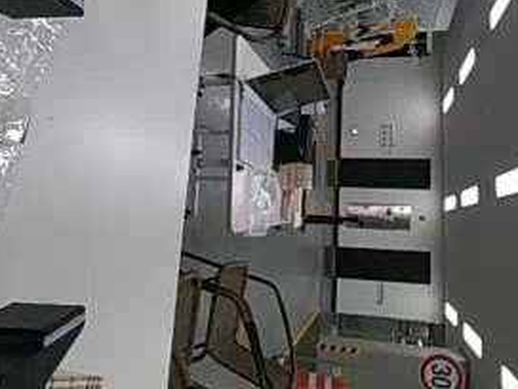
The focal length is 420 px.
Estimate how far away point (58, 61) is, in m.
0.411
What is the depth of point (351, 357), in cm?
750.2
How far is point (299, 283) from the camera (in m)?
6.844
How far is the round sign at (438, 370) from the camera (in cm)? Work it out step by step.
True size ≈ 44.0 cm
Edges: (419, 370), (463, 370)
Apparent size = 463 − 419 = 44 px
Depth = focal length × true size / apparent size = 420 × 44.0 / 44 = 420.0 cm
